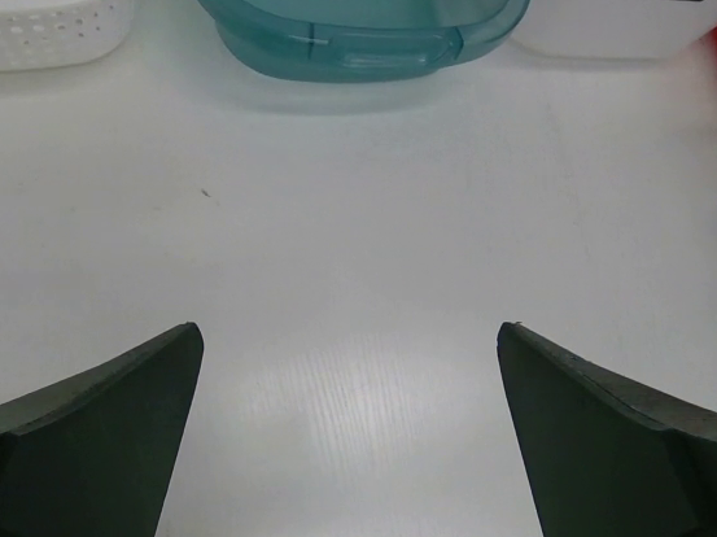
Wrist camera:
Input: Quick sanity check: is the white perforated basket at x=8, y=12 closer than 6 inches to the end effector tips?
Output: Nope.
